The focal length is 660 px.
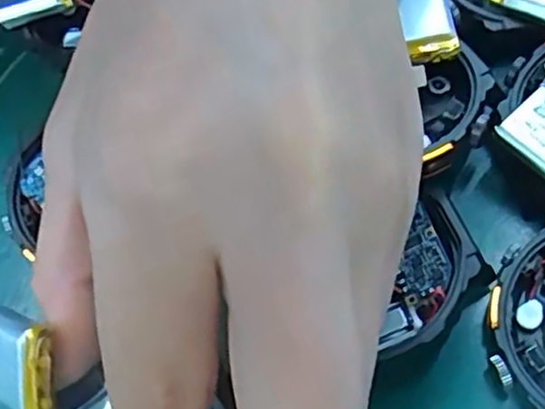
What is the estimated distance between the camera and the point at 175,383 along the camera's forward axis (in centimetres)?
11.0

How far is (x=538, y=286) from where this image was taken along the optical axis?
0.464 feet

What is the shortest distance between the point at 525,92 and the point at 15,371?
0.132m

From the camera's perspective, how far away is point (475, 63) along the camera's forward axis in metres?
0.160

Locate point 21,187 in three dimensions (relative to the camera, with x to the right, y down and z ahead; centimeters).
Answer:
(-6.2, -0.4, 17.6)

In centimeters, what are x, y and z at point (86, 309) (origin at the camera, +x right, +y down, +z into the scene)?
(-3.7, 2.2, 14.1)

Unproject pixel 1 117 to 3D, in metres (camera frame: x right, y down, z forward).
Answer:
(-0.076, -0.024, 0.202)

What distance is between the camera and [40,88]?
0.200 metres

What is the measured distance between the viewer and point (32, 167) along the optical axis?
0.580 feet

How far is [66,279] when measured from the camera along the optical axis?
14.1 cm

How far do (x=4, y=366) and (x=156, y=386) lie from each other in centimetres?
5.3

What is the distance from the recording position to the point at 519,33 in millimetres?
166

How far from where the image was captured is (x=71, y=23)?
0.632ft

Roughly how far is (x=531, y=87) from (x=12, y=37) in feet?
0.489

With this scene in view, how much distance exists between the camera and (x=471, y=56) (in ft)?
0.528
